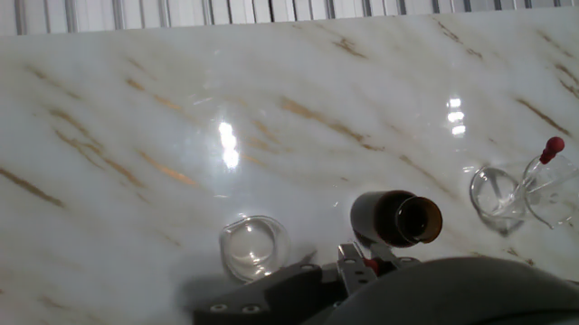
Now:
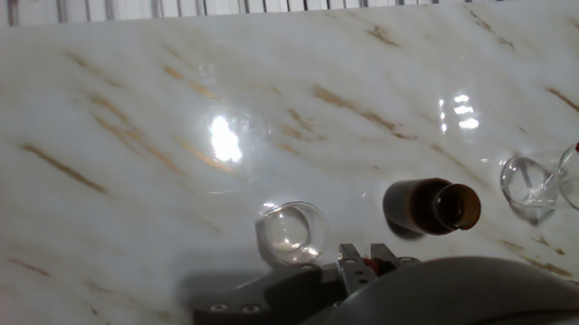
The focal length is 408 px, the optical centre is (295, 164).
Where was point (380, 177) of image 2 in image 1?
[348, 188]
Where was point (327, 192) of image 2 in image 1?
[294, 205]
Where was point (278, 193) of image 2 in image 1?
[242, 206]
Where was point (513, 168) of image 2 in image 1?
[485, 178]
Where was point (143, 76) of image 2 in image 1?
[104, 88]
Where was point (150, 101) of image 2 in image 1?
[112, 113]
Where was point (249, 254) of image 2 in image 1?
[212, 267]
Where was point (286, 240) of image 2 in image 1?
[251, 254]
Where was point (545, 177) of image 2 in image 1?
[514, 187]
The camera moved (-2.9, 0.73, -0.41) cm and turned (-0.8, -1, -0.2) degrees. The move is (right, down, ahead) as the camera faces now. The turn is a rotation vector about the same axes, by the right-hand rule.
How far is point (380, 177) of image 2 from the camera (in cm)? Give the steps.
Same point in image 1: (348, 188)
Lens distortion: small
With the camera's turn undone = (348, 188) rotated by (0.8, 1, 0.2) degrees = (355, 183)
Shift in x = 355 - 380 = -25 px
Pixels from centre = 355 - 295 = 60 px
Depth = (focal length * move right - pixels from centre * move ahead) / shift = (408 * (-2.9) - 60 * (-0.41)) / (-25) = (-1183.2 - (-24.6)) / (-25) = -1158.6 / (-25) = 46.3 cm
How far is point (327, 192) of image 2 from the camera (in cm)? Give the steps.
Same point in image 1: (294, 205)
Lens distortion: small
With the camera's turn undone = (294, 205) rotated by (0.8, 1, 0.2) degrees = (301, 199)
Shift in x = 301 - 327 = -26 px
Pixels from centre = 301 - 295 = 6 px
Depth = (focal length * move right - pixels from centre * move ahead) / shift = (408 * (-2.9) - 6 * (-0.41)) / (-26) = (-1183.2 - (-2.46)) / (-26) = -1180.74 / (-26) = 45.4 cm
